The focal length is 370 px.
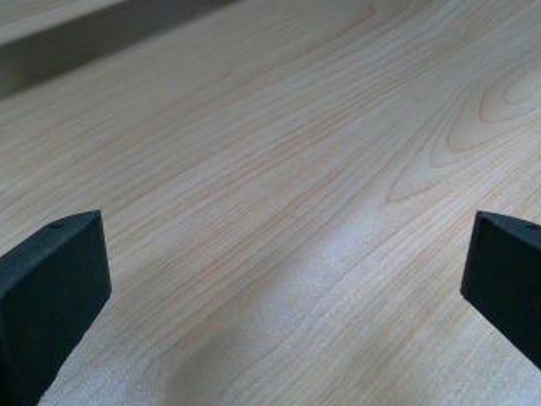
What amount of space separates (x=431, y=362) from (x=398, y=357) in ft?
0.03

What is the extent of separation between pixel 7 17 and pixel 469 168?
39.6 cm

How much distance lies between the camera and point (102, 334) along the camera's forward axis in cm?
12.3

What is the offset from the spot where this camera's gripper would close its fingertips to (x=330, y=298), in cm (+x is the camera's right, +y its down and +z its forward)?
(1.9, 2.7, 1.9)

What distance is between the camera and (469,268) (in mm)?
91

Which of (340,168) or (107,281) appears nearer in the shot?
(107,281)

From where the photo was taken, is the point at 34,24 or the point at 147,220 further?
the point at 34,24

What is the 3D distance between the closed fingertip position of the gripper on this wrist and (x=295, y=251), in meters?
0.04

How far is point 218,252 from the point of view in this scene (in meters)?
0.15

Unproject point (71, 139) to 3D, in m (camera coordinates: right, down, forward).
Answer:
(-0.110, -0.035, 0.195)

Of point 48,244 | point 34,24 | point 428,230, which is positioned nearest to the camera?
point 48,244

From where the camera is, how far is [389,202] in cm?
16.3

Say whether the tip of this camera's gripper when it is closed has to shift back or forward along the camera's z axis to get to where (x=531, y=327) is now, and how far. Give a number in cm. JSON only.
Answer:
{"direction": "back", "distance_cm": 3.9}

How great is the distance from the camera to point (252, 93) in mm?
223

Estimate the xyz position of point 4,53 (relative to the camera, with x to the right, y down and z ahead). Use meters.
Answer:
(-0.207, -0.116, 0.270)

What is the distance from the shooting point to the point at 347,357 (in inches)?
4.68

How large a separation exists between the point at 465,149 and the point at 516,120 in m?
0.04

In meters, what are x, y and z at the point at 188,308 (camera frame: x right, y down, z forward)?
(-0.030, 0.038, 0.130)

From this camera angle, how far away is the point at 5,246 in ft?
0.48

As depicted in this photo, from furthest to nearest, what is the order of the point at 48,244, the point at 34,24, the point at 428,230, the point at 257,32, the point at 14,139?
the point at 34,24
the point at 257,32
the point at 14,139
the point at 428,230
the point at 48,244

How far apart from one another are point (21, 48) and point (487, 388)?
355 mm

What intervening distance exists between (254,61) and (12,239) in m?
0.18

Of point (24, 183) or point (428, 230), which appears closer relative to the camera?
point (428, 230)

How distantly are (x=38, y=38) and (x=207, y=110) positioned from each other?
190mm

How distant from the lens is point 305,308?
0.13 m

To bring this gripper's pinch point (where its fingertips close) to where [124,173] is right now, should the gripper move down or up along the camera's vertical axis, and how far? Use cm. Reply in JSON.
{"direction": "up", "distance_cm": 2.2}

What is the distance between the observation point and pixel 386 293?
0.13 metres
